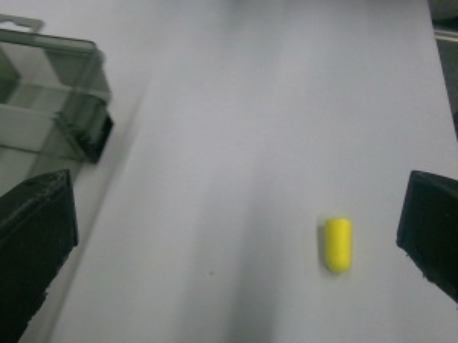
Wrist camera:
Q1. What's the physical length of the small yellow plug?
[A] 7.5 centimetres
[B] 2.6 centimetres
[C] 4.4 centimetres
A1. B

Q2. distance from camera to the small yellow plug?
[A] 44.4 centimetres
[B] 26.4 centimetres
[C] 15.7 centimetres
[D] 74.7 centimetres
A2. C

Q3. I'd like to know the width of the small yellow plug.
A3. 1.3 centimetres

